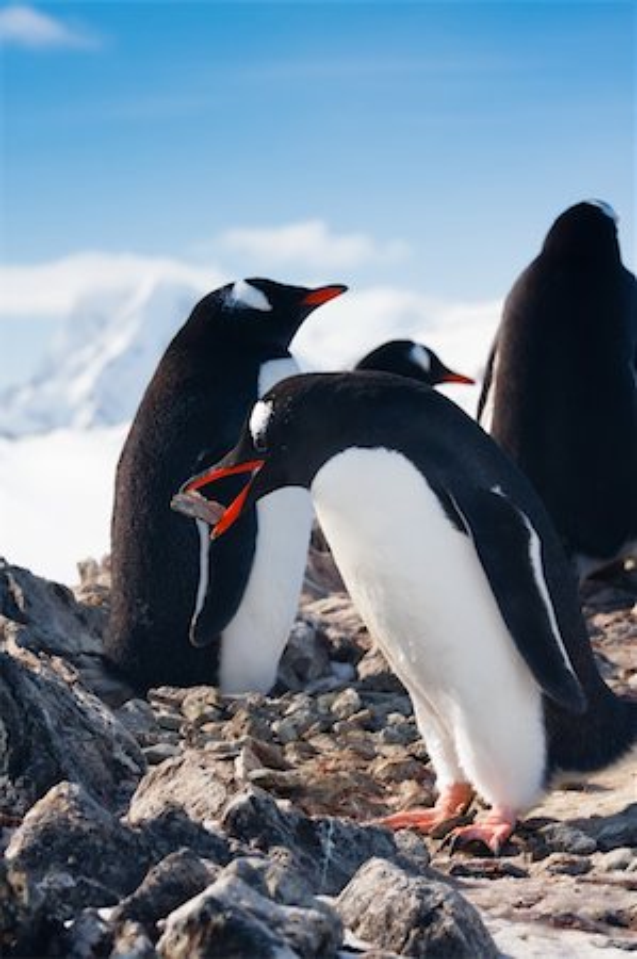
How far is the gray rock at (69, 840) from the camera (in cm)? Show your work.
Edges: (30, 808), (134, 890)
Actual size ≈ 26.2 cm
Apparent size = √((134 - 30)² + (890 - 808)²) = 132 px
Focal length ≈ 1790 px
Depth = focal length · actual size / apparent size = 1790 · 26.2 / 132 = 355.3 cm
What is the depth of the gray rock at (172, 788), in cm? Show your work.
Edges: (132, 795), (231, 794)
Actual size ≈ 23.8 cm
Apparent size = √((231 - 132)² + (795 - 794)²) = 99 px
Depth = focal length · actual size / apparent size = 1790 · 23.8 / 99 = 430.3 cm
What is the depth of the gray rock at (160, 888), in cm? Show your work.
Edges: (120, 921), (204, 858)
Actual size ≈ 18.7 cm
Apparent size = √((204 - 120)² + (921 - 858)²) = 105 px
Depth = focal length · actual size / apparent size = 1790 · 18.7 / 105 = 318.8 cm
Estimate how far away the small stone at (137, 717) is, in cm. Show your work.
Edges: (125, 703), (153, 734)
Actual size ≈ 13.9 cm
Apparent size = √((153 - 125)² + (734 - 703)²) = 42 px
Depth = focal length · actual size / apparent size = 1790 · 13.9 / 42 = 592.4 cm
